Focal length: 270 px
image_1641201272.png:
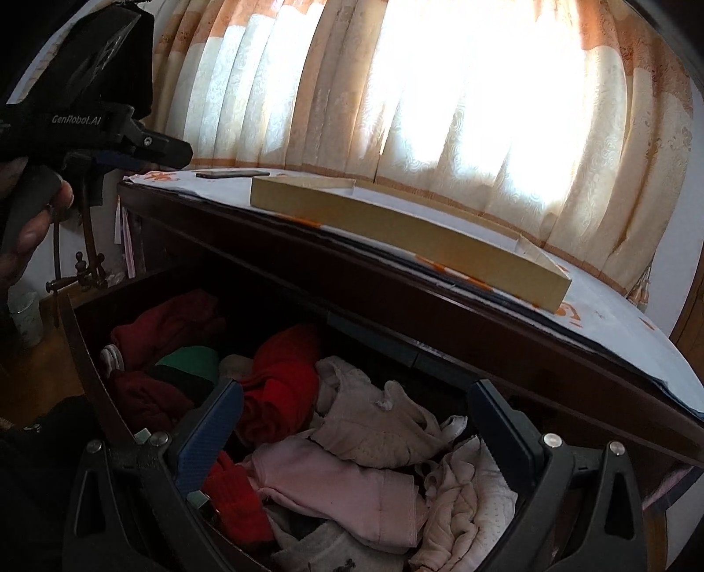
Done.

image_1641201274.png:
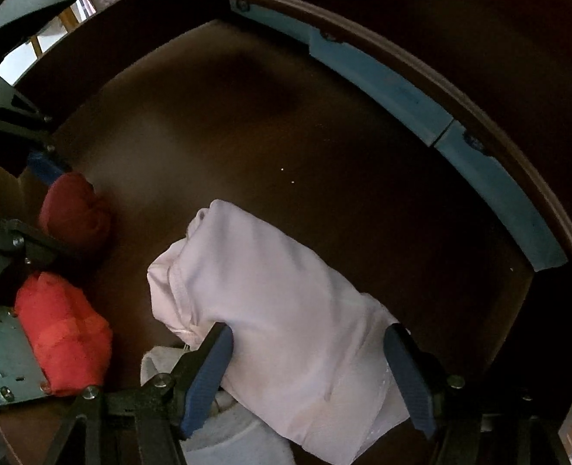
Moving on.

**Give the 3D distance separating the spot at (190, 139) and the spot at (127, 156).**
0.053 m

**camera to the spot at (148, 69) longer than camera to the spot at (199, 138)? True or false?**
True

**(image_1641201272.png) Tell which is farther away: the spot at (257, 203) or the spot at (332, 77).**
The spot at (332, 77)

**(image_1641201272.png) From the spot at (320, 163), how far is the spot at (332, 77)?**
0.291 m

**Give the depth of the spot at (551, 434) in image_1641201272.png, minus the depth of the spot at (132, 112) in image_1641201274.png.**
-0.123 m

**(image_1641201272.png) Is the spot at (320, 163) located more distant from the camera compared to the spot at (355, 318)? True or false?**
True

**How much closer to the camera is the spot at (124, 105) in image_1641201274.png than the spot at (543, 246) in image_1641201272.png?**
0.381 m

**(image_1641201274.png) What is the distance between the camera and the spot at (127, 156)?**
0.170 m

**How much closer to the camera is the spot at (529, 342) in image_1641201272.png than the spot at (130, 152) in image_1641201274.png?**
0.027 m

